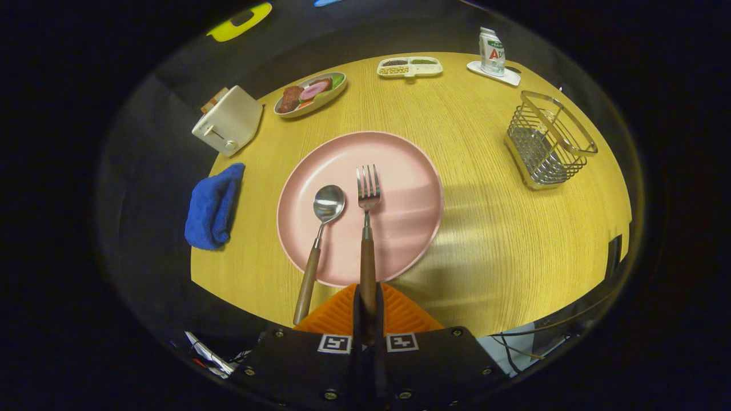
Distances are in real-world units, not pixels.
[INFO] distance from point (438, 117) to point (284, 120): 366 mm
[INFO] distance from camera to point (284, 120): 384 mm
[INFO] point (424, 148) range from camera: 239 mm
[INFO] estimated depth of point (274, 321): 205 mm
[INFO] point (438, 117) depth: 253 mm
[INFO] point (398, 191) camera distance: 219 mm
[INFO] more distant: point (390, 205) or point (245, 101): Point (245, 101)
